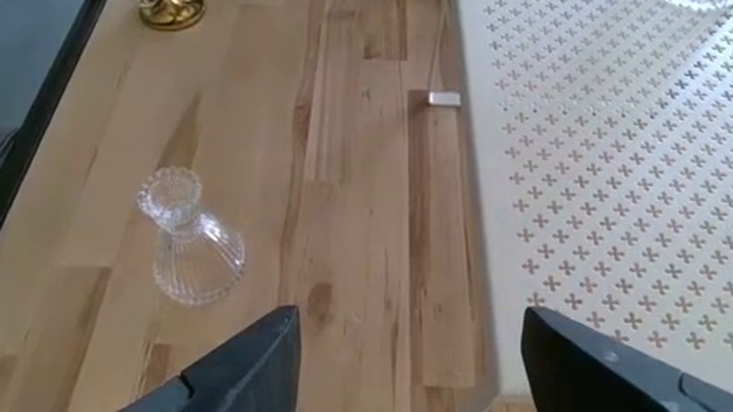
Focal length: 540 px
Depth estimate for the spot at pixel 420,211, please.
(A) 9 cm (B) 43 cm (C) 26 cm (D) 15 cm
(B)
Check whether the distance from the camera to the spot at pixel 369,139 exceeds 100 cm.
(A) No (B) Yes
(A)
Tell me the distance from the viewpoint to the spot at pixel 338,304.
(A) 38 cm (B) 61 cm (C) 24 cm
(A)
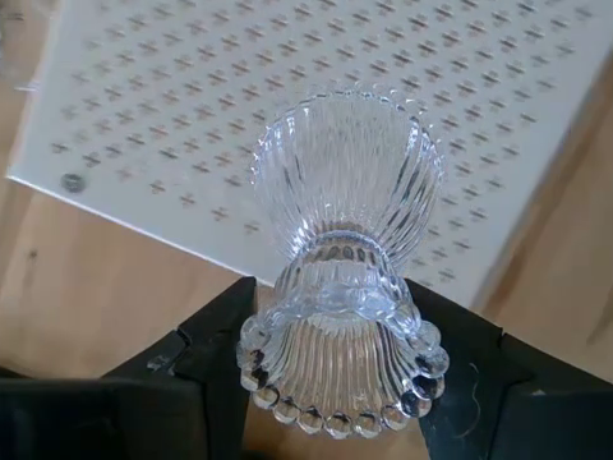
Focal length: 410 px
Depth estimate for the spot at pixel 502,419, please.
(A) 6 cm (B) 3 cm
(A)
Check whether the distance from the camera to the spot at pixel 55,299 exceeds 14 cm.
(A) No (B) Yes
(B)
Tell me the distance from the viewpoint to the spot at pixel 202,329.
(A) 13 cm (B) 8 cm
(B)
